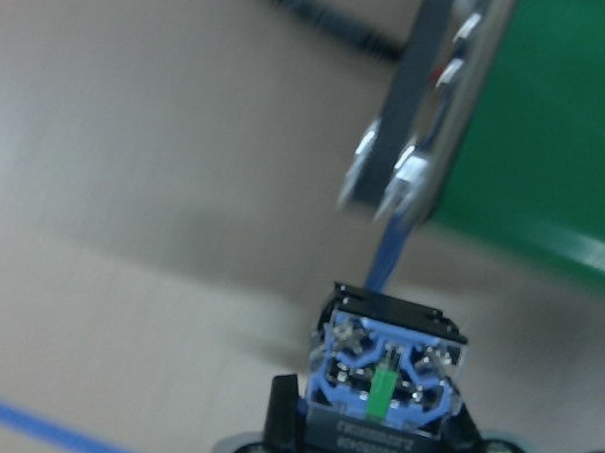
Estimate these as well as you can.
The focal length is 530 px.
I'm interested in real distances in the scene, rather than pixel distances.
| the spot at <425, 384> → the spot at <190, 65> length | 16.9 cm |
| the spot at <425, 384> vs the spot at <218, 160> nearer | the spot at <425, 384> |
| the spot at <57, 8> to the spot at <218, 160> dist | 9.7 cm |
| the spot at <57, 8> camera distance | 23.6 cm |
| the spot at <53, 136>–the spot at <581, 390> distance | 25.8 cm |
